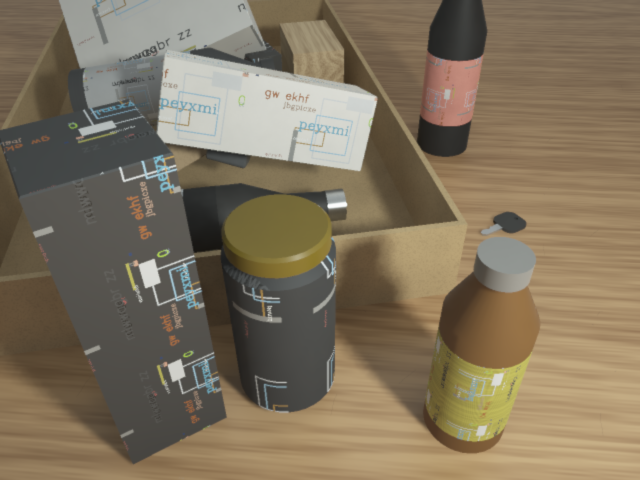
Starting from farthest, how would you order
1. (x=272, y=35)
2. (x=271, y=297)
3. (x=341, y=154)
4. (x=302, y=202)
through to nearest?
1. (x=272, y=35)
2. (x=341, y=154)
3. (x=302, y=202)
4. (x=271, y=297)

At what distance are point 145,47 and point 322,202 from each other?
307 mm

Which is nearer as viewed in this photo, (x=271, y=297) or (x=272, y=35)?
(x=271, y=297)

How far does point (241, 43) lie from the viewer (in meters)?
0.653

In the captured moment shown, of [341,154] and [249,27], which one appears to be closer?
[341,154]

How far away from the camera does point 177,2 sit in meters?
0.650

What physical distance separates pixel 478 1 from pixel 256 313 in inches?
16.33

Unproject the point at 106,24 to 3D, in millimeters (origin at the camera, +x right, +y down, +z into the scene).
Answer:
(-252, -254, 663)

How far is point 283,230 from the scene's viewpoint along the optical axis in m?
0.324

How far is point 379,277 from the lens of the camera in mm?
458

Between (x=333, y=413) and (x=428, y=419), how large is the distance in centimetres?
6.6

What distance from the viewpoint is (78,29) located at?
2.194ft

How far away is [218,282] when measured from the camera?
430mm

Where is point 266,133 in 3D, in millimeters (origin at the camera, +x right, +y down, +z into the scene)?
(-47, -94, 495)

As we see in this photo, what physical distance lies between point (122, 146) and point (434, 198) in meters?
0.298

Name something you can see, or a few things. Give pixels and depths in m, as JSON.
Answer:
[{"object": "box", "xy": [263, 112], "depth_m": 0.488}, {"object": "jar", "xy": [281, 299], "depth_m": 0.319}]

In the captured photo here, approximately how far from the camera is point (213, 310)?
1.470 feet

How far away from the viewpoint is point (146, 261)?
11.14 inches
